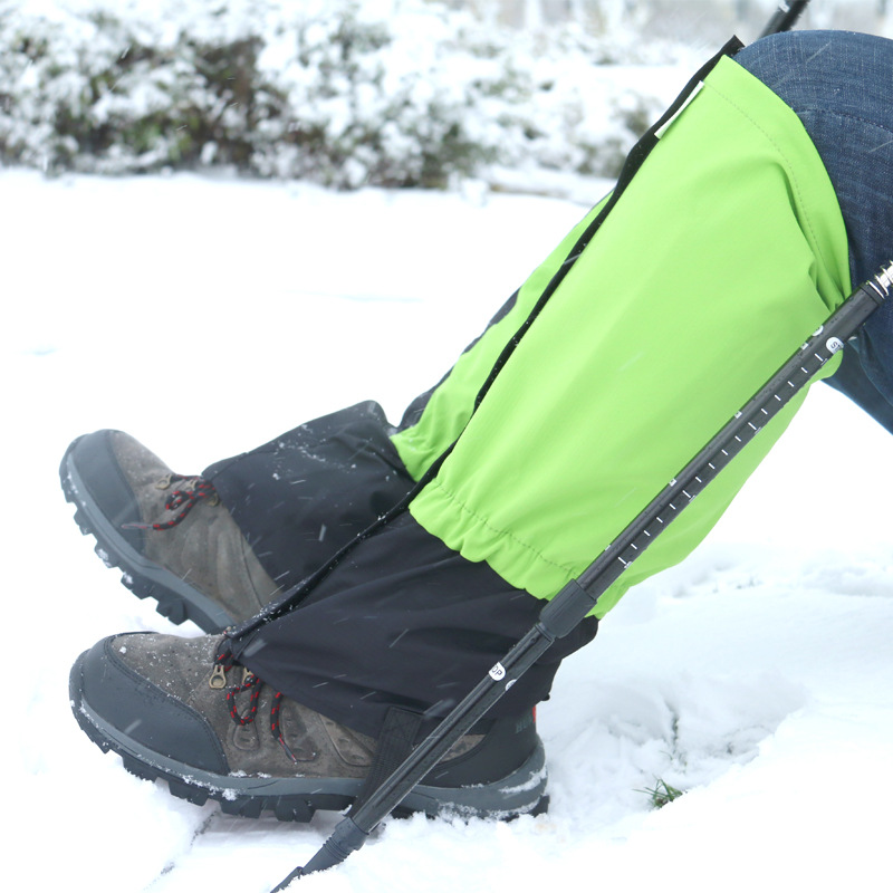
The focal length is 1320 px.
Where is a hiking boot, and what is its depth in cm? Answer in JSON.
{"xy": [281, 757], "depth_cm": 80.5}
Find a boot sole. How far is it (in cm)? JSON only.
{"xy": [310, 789], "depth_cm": 80.5}
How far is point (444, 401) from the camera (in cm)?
89.2
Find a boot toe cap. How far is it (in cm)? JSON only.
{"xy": [142, 710], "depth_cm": 80.5}
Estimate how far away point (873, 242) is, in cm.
70.6
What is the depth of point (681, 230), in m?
0.71
